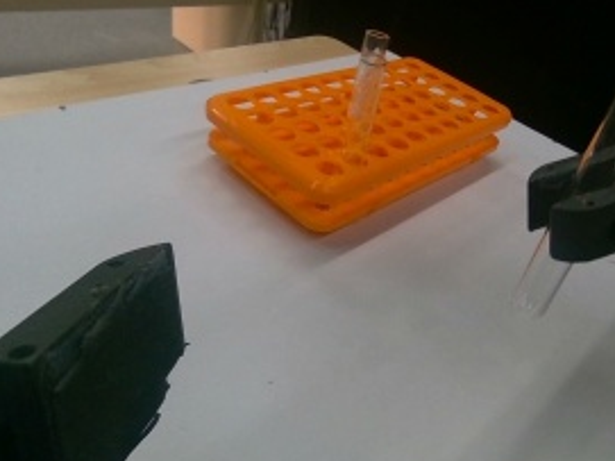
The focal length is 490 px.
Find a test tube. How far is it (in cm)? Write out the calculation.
Location: (361, 107)
Edge pixels: (351, 162), (377, 31)
Apparent span = √((377 − 351)² + (162 − 31)²) = 134 px
Physical span ≈ 8.2 cm
Distance from the camera = focal length × physical span / apparent span = 490 × 8.2 / 134 = 30.0 cm
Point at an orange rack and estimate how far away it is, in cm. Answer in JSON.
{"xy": [277, 135], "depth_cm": 32.8}
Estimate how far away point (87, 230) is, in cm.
28.6
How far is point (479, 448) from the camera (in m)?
0.24
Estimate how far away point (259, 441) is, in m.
0.22
